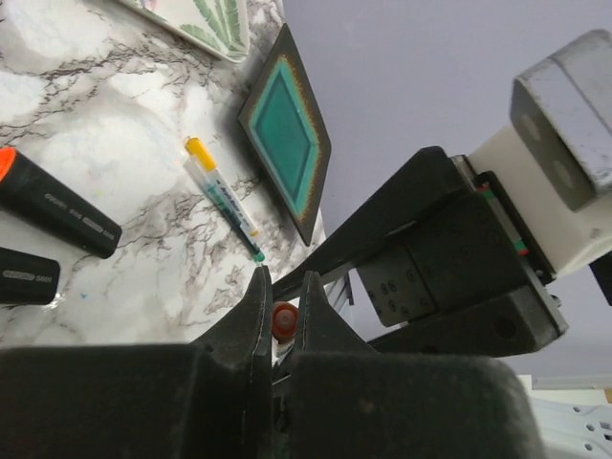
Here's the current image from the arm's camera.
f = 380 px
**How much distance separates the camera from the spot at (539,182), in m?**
roughly 0.135 meters

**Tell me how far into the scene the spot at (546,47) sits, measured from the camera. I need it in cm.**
roughly 48.7 centimeters

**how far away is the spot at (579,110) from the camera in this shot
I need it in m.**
roughly 0.098 meters

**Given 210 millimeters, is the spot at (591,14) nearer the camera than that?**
no

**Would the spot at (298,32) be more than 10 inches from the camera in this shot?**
yes

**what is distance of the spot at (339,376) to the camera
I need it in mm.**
roughly 33 millimeters

